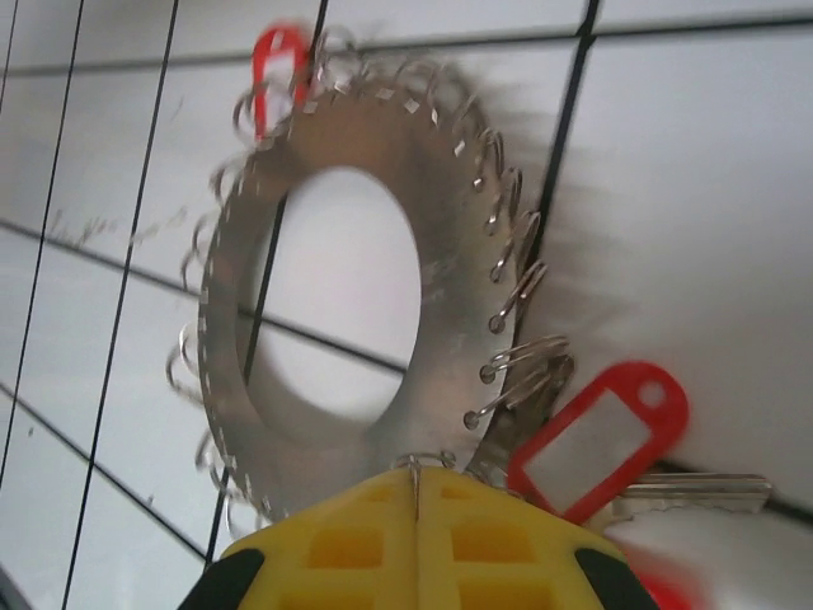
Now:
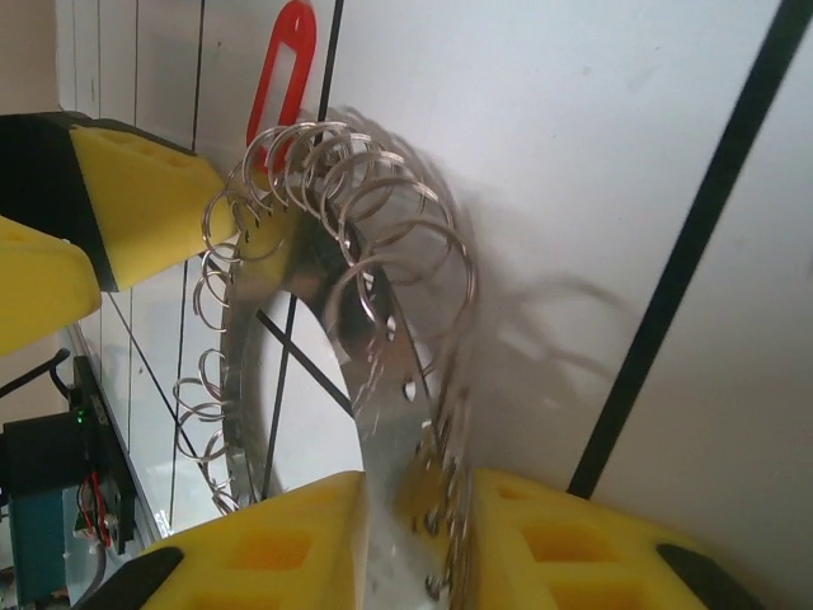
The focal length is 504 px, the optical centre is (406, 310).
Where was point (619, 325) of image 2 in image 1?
[525, 210]
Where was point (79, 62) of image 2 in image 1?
out of view
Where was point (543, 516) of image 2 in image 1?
on the gripper
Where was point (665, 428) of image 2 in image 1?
[558, 256]
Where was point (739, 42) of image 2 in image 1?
[561, 67]
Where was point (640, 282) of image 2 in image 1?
[533, 184]
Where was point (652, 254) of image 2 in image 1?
[537, 168]
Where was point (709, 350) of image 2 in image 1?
[573, 206]
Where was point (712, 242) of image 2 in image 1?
[564, 155]
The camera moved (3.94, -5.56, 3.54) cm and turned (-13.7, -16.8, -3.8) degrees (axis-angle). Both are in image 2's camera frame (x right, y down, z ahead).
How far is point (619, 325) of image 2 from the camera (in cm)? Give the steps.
Same point in image 1: (525, 210)
Lens distortion: small
Corrected for the turn = (525, 210) rotated by (13.7, 16.8, 3.8) degrees = (731, 67)
Shift in y = 67 − 325 = -258 px
Pixels from centre = 67 − 310 = -243 px
Depth = (focal length × move down − pixels from centre × move ahead) / shift = (504 × (-5.56) − (-243) × 3.54) / (-258) = (-2802.24 − (-860.22)) / (-258) = -1942.02 / (-258) = 7.5 cm
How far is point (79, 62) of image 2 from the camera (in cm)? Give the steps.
Same point in image 1: out of view, so can't triangulate
Depth ≈ 39.6 cm
